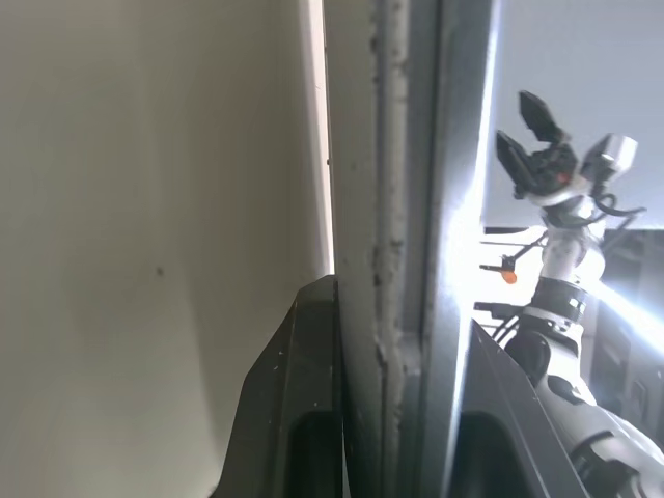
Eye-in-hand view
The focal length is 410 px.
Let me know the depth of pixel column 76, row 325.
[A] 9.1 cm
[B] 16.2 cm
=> A
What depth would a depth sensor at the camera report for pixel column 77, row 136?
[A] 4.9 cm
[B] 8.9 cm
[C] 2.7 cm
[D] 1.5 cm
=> B
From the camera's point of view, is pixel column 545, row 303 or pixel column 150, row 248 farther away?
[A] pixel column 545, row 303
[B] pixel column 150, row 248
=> A
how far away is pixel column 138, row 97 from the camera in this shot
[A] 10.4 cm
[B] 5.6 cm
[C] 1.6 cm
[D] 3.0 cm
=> A
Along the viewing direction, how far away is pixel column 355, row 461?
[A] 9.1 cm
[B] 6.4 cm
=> B
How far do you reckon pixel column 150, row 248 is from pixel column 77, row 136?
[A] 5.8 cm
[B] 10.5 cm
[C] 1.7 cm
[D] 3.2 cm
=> D
